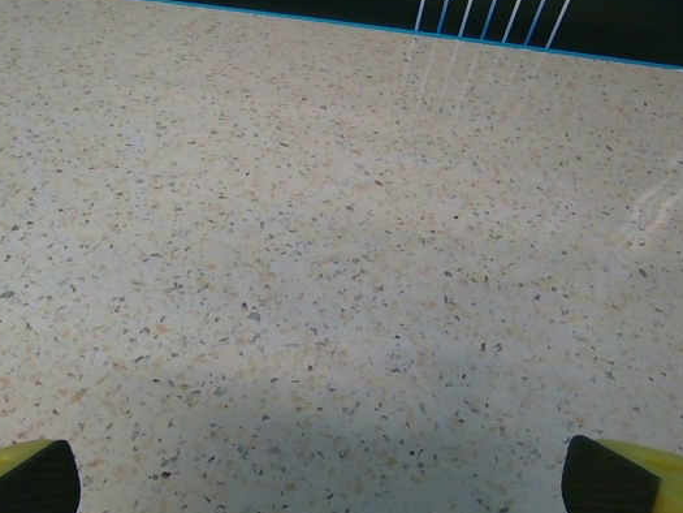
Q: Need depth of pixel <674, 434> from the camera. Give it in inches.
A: Approximately 7.6 in
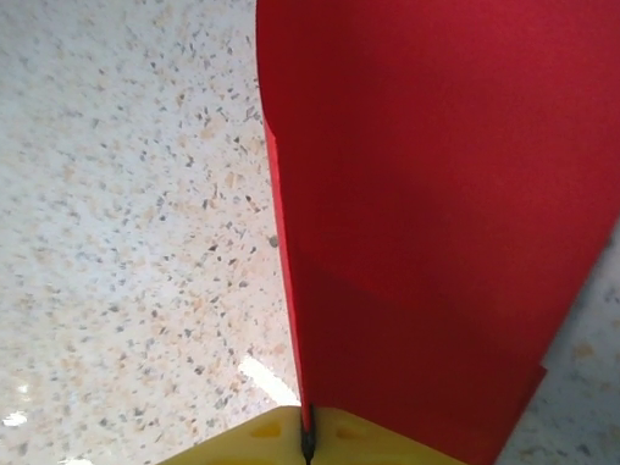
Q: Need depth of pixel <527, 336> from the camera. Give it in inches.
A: Approximately 3.9 in
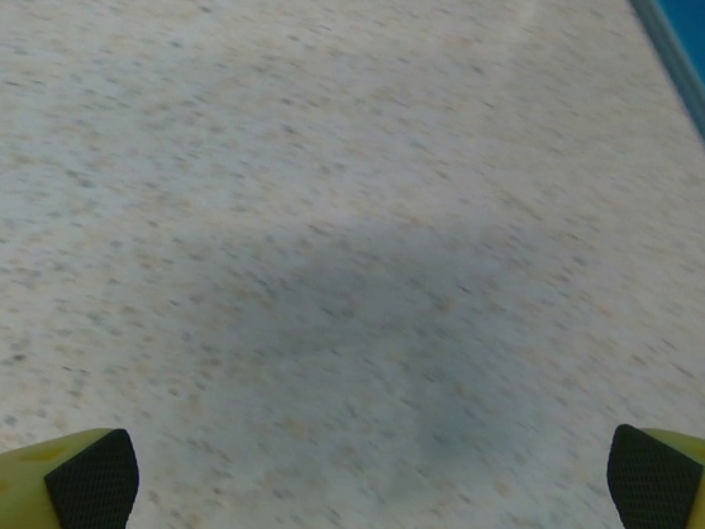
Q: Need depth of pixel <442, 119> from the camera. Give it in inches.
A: Approximately 9.1 in
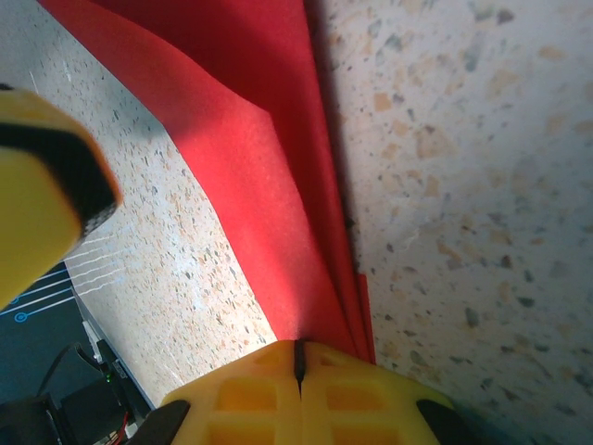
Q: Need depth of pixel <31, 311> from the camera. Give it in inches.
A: Approximately 24.9 in
